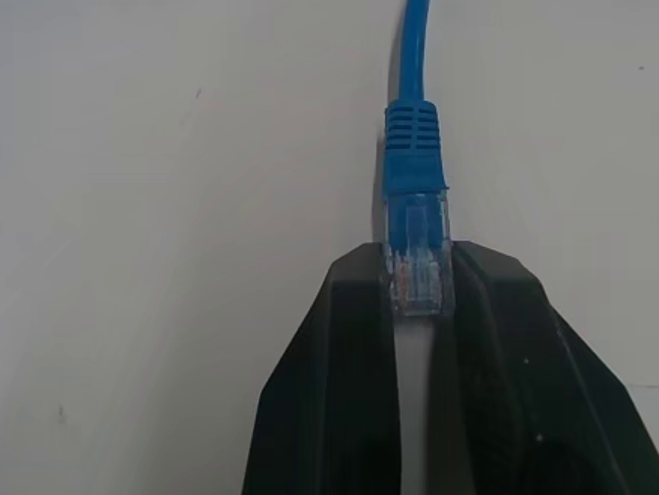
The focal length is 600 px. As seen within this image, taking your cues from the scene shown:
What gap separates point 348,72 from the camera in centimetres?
12.3

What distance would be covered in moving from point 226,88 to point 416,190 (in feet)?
0.165

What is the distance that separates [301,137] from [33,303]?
55 millimetres

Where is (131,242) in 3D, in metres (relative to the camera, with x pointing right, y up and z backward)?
(-0.035, 0.001, -0.108)

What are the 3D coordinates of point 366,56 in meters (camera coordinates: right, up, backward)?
(0.008, 0.041, -0.124)

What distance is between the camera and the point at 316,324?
75 mm

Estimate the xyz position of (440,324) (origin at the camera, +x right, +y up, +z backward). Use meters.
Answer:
(0.018, -0.012, -0.095)

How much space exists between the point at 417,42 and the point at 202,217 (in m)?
0.056

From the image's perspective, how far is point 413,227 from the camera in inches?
3.72

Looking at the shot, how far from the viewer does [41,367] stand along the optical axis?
0.099 metres

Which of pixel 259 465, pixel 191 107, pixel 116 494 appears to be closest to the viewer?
pixel 259 465

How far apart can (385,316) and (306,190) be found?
1.66 inches

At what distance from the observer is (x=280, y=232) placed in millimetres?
106

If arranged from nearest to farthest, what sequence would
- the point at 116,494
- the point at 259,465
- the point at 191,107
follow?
the point at 259,465
the point at 116,494
the point at 191,107

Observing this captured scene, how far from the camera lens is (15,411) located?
0.314 feet

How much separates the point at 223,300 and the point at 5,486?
0.133 feet

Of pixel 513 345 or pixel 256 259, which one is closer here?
pixel 513 345

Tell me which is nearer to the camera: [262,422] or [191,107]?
[262,422]

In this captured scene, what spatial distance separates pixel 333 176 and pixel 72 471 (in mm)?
63

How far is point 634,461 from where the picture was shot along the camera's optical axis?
5.9cm

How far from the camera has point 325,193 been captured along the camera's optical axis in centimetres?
10.9

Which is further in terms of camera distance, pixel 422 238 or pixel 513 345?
pixel 422 238

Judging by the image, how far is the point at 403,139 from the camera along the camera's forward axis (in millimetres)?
104
